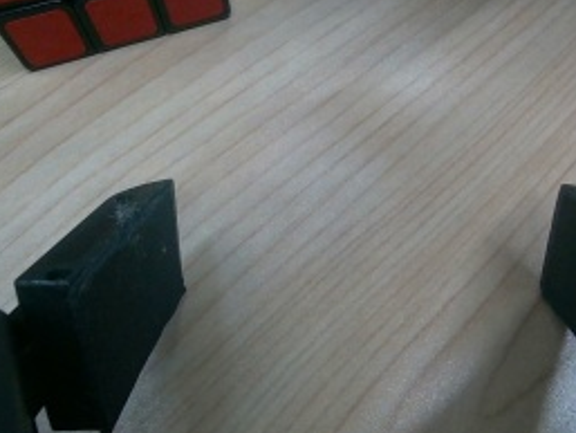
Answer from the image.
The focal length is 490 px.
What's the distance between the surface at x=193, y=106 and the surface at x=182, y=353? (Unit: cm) 5.9 cm
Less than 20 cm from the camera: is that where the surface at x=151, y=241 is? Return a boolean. True
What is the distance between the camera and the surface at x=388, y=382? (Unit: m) 0.091 m
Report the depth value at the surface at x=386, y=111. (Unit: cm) 11.8 cm
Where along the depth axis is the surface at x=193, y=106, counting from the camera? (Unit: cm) 12.1 cm
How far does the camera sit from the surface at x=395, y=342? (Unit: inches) 3.7 in
